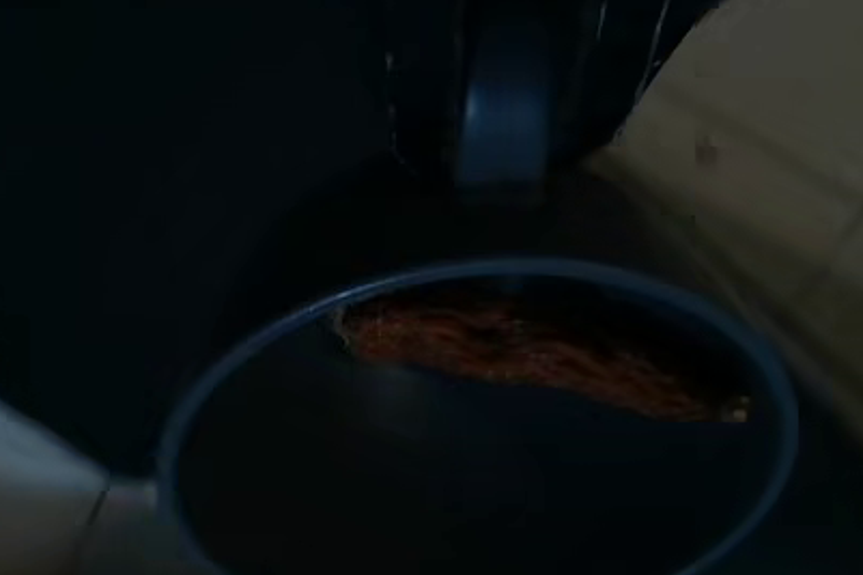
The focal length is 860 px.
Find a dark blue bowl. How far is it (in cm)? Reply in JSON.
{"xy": [369, 498], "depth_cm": 16.4}
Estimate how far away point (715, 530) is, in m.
0.133
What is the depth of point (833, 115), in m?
0.846
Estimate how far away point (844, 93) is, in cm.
83.8
